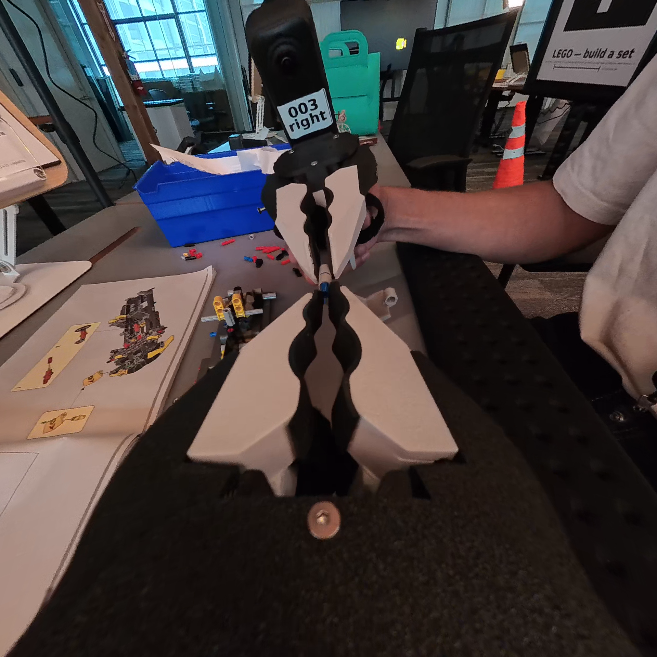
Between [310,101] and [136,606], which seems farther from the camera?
[310,101]

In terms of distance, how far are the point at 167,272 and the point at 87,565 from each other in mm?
442

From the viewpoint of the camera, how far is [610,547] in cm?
13.7

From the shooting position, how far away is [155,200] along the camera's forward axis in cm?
42.3

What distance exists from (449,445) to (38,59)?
618.6cm

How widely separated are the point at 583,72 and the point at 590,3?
95 millimetres

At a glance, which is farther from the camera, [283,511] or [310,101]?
[310,101]

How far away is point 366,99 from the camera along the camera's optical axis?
44.36 inches

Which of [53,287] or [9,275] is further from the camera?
[9,275]

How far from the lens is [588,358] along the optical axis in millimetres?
292

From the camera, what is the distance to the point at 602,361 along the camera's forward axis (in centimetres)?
28.2

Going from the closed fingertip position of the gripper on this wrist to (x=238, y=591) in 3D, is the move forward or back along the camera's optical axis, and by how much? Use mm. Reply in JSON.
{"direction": "back", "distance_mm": 111}

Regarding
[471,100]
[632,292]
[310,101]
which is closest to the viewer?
[310,101]

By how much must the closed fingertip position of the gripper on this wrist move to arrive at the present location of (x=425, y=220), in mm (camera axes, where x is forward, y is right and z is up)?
(173, 115, 113)

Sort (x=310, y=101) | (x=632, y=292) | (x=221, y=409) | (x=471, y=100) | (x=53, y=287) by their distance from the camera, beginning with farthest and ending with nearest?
(x=471, y=100) → (x=53, y=287) → (x=632, y=292) → (x=310, y=101) → (x=221, y=409)

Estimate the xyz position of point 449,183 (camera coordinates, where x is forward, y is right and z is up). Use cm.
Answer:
(98.3, 43.0, 51.6)

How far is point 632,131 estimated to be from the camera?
26.4cm

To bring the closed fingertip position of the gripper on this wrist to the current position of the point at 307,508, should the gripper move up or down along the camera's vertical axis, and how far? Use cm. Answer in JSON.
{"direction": "down", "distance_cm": 4.8}

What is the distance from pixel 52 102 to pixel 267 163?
0.54 meters

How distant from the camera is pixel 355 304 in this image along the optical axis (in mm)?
120

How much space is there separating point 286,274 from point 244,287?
61mm

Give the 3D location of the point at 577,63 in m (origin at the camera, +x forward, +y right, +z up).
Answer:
(0.503, 0.454, 0.483)

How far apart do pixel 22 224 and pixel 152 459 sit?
3874 mm

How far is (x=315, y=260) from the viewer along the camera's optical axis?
0.538ft

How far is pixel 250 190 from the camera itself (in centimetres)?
45.0

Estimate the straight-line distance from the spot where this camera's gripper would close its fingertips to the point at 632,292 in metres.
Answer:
0.31

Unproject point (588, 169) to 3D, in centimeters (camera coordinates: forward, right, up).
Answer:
(29.8, 28.1, 17.2)
